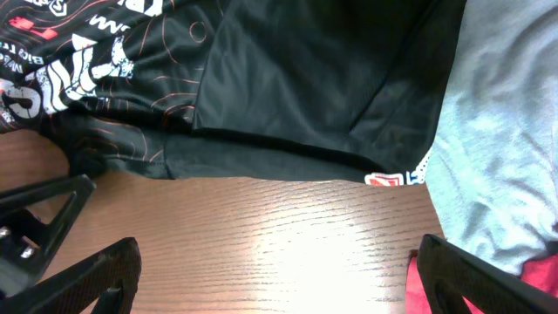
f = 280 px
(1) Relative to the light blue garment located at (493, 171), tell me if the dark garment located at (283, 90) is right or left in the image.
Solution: left
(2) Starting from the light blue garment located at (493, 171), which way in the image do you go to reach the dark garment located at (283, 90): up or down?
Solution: up
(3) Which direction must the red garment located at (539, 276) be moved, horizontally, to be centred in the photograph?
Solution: left
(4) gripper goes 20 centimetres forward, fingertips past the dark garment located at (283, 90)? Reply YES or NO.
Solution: YES
